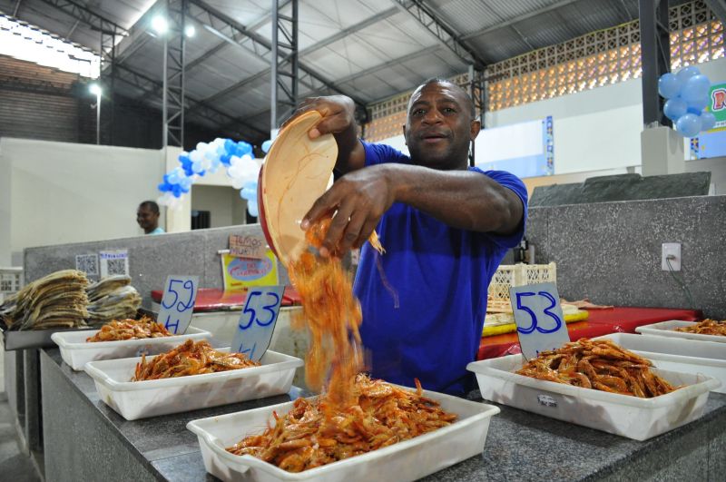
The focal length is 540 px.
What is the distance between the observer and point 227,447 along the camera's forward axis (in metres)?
0.96

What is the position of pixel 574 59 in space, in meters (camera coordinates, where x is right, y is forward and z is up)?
(3.51, 8.86, 3.00)

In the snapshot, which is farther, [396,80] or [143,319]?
[396,80]

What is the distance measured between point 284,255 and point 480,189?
423mm

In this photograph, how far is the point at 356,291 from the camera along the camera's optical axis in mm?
1655

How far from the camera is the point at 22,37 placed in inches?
554

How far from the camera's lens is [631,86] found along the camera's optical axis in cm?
798

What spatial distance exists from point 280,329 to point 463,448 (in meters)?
2.92

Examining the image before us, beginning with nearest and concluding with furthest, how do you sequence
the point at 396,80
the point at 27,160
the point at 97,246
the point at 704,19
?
the point at 97,246 → the point at 704,19 → the point at 27,160 → the point at 396,80

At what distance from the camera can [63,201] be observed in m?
9.19

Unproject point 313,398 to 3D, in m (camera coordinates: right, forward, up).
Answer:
(-0.11, 1.14, -0.34)

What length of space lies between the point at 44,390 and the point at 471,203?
1971 mm

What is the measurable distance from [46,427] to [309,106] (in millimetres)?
1810

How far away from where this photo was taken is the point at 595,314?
273 centimetres

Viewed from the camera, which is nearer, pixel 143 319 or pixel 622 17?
pixel 143 319

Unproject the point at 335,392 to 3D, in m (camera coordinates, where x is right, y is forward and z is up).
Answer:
(-0.05, 1.04, -0.29)

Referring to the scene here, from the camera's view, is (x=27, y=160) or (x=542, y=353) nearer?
(x=542, y=353)

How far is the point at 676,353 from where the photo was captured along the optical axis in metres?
1.69

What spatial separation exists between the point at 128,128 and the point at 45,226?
9.82m

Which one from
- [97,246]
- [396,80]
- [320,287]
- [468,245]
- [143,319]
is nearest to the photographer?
[320,287]

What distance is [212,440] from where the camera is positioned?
2.79 feet

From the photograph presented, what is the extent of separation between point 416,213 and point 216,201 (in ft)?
48.8

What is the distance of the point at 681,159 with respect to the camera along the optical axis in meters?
6.02
